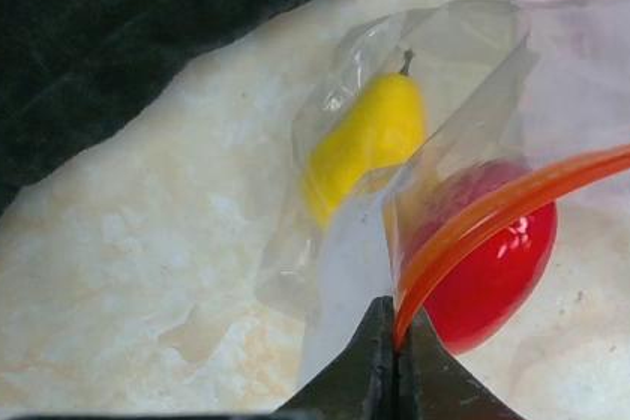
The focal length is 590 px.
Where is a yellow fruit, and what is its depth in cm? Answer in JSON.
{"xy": [380, 134], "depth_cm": 29.2}
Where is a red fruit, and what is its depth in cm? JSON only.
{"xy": [483, 291], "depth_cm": 23.2}
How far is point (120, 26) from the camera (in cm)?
26.7
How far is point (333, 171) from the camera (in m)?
0.299
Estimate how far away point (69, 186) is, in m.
0.337
